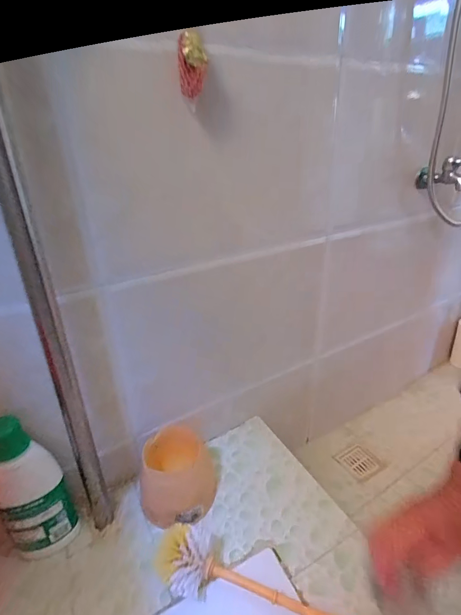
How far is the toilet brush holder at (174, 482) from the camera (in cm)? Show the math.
Edge pixels: (168, 425), (168, 528)
True span ≈ 17.8 cm
Span in pixels = 528 - 425 = 103 px
Focal length ≈ 340 px
Distance from the camera = focal length * true span / span in pixels = 340 * 17.8 / 103 = 58.8 cm
